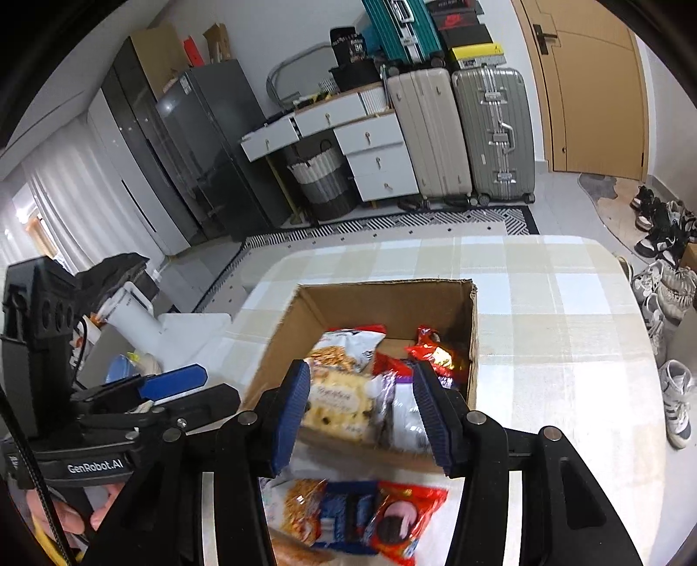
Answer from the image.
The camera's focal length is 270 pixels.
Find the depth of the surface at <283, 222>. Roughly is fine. approx. 81 inches
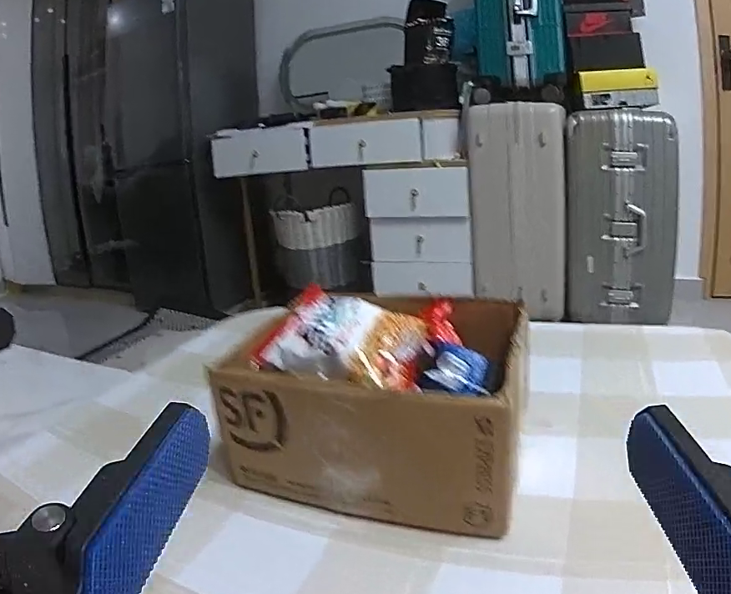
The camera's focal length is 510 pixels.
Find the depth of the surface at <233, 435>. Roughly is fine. approx. 15 inches
